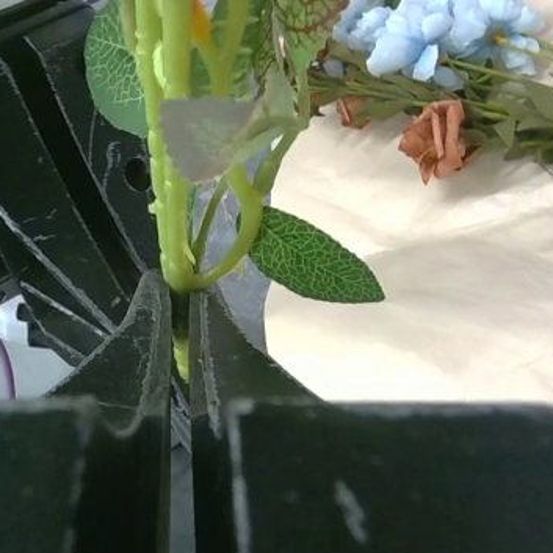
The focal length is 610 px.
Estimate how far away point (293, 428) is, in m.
0.033
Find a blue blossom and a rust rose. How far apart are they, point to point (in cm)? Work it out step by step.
Blue blossom: at (494, 27), depth ≈ 42.6 cm
Rust rose: at (434, 138), depth ≈ 40.3 cm
Offset across the image ≈ 9.6 cm
Depth offset = 42.6 - 40.3 = 2.3 cm
Straight-line distance = √(offset across the image² + depth offset²) = √(9.6² + 2.3²) = 9.9 cm
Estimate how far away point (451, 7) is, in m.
0.437
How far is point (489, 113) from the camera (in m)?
0.400
